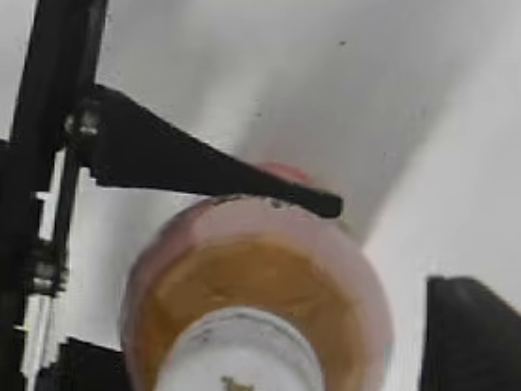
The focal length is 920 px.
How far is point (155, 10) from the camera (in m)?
0.37
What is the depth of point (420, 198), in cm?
36.7
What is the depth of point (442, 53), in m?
0.36
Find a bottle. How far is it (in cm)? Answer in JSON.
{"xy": [254, 322], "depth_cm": 16.5}
